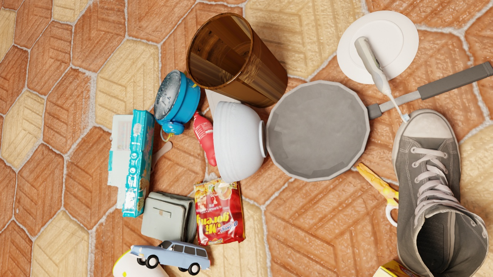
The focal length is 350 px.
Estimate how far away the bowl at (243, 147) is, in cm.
63.7
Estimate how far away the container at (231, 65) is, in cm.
64.4
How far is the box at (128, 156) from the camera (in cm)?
80.2
